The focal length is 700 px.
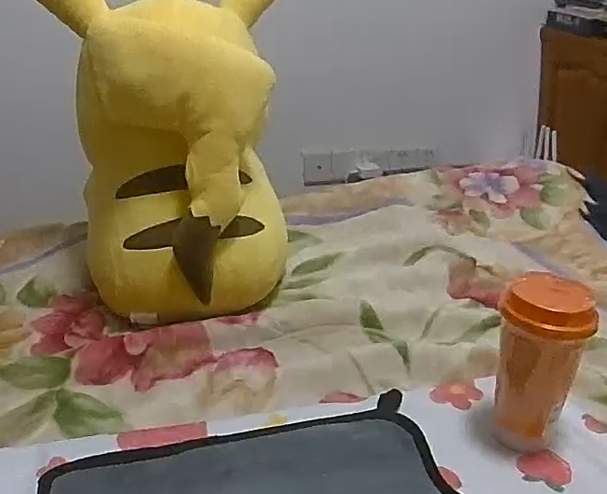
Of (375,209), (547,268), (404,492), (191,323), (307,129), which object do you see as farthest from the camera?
(307,129)

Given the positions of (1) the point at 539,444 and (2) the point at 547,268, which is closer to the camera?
(1) the point at 539,444

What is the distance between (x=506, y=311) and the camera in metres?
0.529

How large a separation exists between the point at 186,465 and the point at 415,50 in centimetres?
162.9

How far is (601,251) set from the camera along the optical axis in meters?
1.003

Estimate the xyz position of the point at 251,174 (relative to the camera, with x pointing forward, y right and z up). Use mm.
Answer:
(819, -60, 86)

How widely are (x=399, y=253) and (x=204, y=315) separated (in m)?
0.311

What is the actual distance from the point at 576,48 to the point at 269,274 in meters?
1.495

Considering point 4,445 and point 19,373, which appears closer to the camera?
point 4,445

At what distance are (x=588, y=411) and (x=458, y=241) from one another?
1.347 feet

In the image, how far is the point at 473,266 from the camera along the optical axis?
933 millimetres

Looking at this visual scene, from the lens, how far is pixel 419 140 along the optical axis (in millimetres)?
2017

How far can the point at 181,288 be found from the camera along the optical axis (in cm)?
74.2

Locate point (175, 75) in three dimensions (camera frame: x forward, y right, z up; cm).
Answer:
(67.6, -12.4, 17.5)

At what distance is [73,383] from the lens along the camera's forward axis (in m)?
0.665

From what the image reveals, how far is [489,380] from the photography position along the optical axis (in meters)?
0.658

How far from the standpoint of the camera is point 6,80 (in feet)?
5.119

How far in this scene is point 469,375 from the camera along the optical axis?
684 millimetres

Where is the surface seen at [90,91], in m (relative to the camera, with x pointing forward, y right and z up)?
(0.737, -0.231, 0.178)

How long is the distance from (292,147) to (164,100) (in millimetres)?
1230

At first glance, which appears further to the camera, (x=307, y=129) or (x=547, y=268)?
(x=307, y=129)

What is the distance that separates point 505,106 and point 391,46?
434 mm

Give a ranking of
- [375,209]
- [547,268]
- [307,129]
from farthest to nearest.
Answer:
[307,129] > [375,209] > [547,268]
